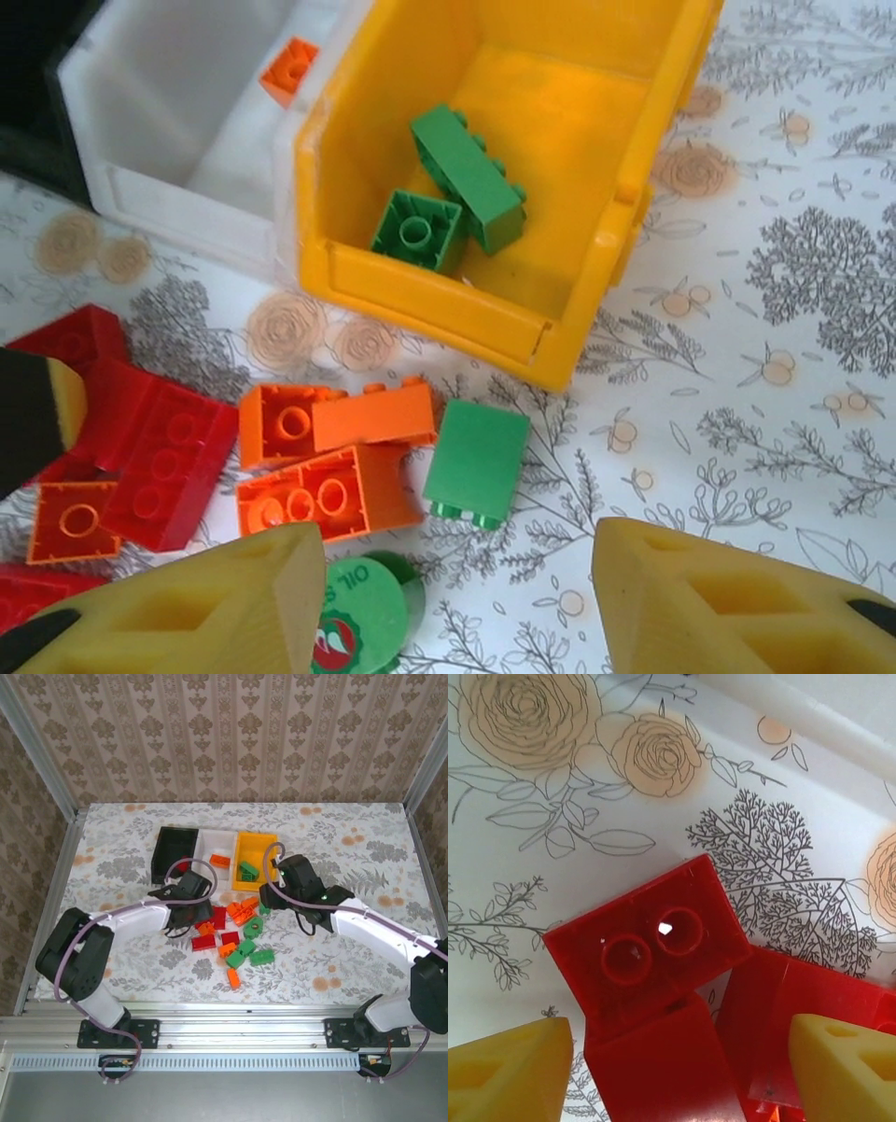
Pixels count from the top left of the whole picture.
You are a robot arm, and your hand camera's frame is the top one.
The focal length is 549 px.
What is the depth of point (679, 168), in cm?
25.6
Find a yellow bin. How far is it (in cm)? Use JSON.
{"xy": [421, 302], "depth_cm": 21.4}
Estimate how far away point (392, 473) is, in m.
0.217
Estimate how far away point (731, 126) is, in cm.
25.8
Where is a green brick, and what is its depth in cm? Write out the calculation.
Location: (476, 463)
Edge pixels: (432, 453), (518, 476)
Size in the image = √((518 − 432)² + (476 − 453)²) = 89 px
True size ≈ 3.2 cm
Depth = focal length × true size / size in the image = 549 × 3.2 / 89 = 19.7 cm
